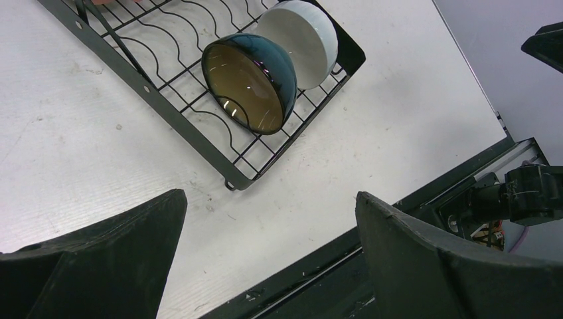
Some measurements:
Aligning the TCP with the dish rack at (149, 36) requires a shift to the left.
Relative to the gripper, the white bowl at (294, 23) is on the right.
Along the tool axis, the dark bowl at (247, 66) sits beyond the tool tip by 18.1 cm.
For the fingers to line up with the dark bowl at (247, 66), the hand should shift 3.0 cm left.
